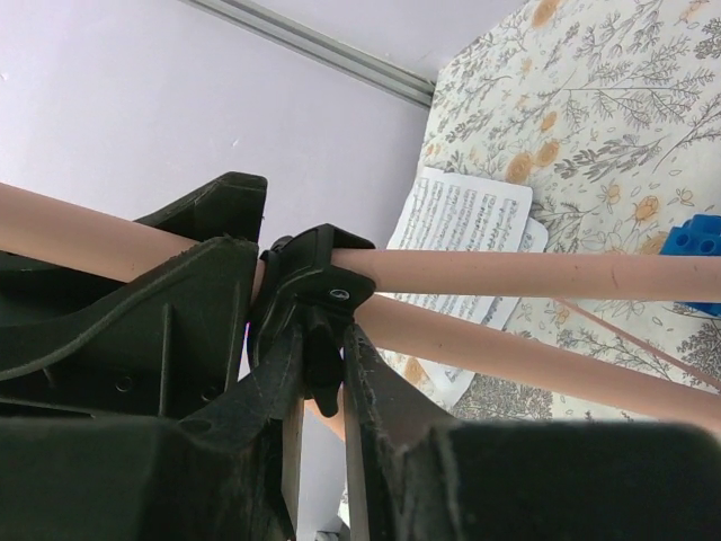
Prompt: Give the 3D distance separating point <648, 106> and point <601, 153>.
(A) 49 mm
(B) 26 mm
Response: A

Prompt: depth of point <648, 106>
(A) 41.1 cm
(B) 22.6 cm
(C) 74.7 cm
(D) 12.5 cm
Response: A

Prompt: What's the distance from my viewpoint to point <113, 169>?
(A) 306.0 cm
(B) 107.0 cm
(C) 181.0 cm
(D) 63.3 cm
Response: D

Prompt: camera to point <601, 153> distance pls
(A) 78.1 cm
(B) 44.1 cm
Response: B

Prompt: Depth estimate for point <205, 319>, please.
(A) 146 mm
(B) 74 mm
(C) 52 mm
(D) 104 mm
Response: A

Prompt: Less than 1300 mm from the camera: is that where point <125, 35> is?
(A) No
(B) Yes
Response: B

